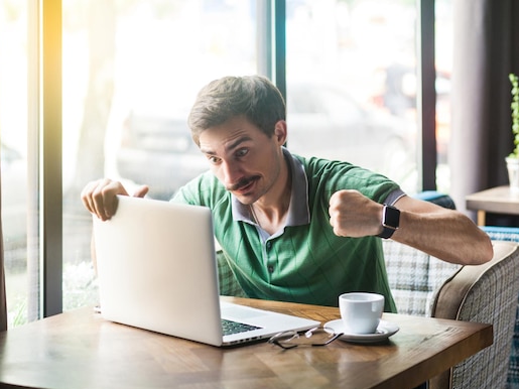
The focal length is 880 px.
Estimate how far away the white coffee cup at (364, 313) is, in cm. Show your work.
Endpoints: (339, 311), (383, 311)
Actual size ~ 8.8 cm
Apparent size = 383 - 339 = 44 px
Depth = focal length * actual size / apparent size = 880 * 8.8 / 44 = 176.0 cm
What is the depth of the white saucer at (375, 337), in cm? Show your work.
Endpoints: (323, 327), (399, 329)
Actual size ~ 15.1 cm
Apparent size = sqrt((399 - 323)**2 + (329 - 327)**2) = 76 px
Depth = focal length * actual size / apparent size = 880 * 15.1 / 76 = 174.8 cm
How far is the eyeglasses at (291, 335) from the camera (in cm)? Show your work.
Endpoints: (267, 341), (343, 334)
Actual size ~ 15.5 cm
Apparent size = sqrt((343 - 267)**2 + (341 - 334)**2) = 76 px
Depth = focal length * actual size / apparent size = 880 * 15.5 / 76 = 179.5 cm
